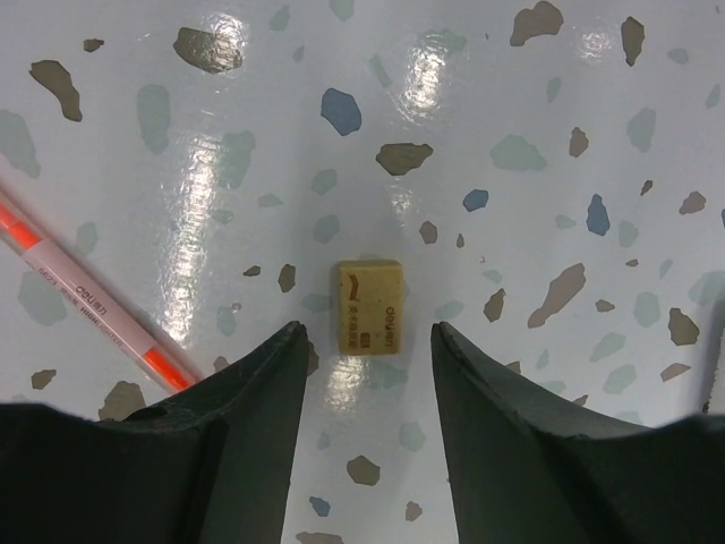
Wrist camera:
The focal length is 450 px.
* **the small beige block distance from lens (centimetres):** 15.2
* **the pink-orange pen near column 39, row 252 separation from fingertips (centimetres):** 10.9
